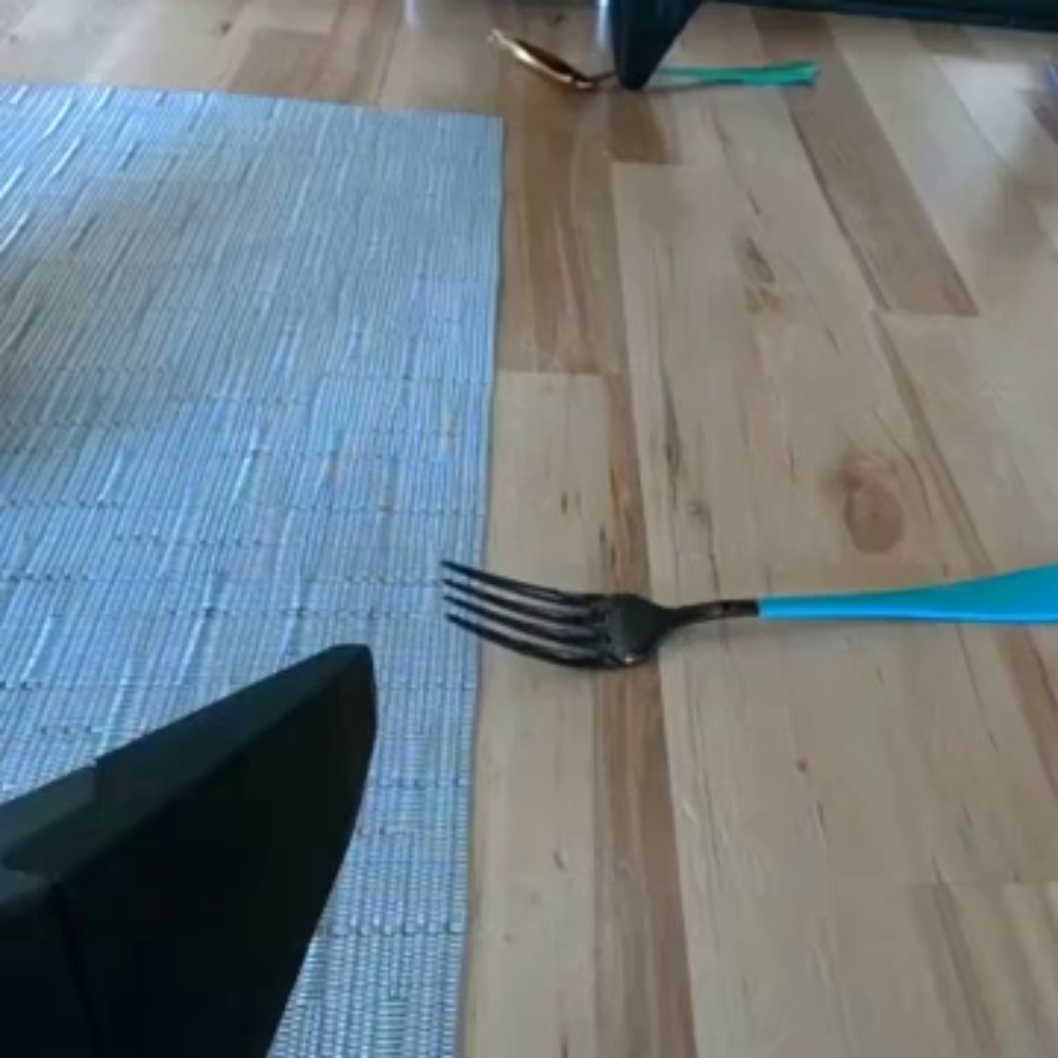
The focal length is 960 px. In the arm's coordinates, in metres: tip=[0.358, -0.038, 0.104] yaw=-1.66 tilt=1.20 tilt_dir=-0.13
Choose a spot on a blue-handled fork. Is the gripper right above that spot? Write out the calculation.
Blue-handled fork: at (762, 612)
Where the gripper would land: (660, 1041)
Error right in the image ≈ 0.025 m
Error up in the image ≈ 0.100 m
Image right, in the arm's axes = (cos(yaw), sin(yaw)) = (cos(-1.66), sin(-1.66)) = (-0.089, -0.996)
Image up, in the arm's axes = (-sin(yaw), cos(yaw)) = (0.996, -0.089)
Move = error right × image right + error up × image up = 0.025 × (-0.089, -0.996) + 0.100 × (0.996, -0.089) = (0.097, -0.034) m
New position = tip + move = (0.358, -0.038) + (0.097, -0.034) = (0.455, -0.072) m
Distance to move = √(0.097² + (-0.034)²) = 0.103 m
Lined up (within 0.02 m)? 0.103 ≥ 0.02, so no
